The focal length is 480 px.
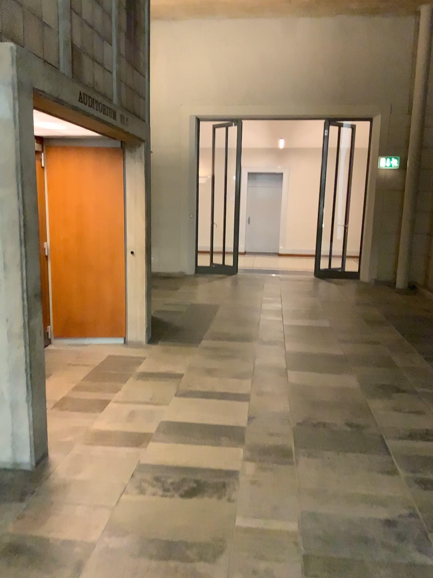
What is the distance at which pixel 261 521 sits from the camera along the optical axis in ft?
7.60

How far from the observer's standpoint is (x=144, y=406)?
3596mm

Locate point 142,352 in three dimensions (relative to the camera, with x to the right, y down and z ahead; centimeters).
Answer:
(-74, 70, 486)

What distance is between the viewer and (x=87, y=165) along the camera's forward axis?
4805 millimetres

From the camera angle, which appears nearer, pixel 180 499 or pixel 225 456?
pixel 180 499

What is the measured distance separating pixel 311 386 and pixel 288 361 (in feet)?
1.99

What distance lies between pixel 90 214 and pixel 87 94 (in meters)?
1.73

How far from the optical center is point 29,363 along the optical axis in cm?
266

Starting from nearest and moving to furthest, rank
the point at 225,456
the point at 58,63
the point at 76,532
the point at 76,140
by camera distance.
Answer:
the point at 76,532
the point at 225,456
the point at 58,63
the point at 76,140

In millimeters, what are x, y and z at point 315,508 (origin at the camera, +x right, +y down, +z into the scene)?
(508, 1142, 2436)

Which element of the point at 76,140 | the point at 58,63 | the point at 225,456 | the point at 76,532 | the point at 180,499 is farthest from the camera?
the point at 76,140

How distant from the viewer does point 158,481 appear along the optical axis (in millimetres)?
2637

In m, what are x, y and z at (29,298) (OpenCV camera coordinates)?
(-1.01, 0.08, 2.62)

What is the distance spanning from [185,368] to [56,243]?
6.09 feet

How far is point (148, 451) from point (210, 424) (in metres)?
0.53

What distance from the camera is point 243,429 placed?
326 cm

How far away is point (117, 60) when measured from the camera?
15.2ft

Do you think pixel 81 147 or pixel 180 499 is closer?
pixel 180 499

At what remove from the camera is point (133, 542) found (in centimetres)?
216

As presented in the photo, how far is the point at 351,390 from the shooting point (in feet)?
13.0

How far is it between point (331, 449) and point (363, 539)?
0.82 m

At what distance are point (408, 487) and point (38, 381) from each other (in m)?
2.14

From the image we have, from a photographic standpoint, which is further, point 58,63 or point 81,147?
point 81,147
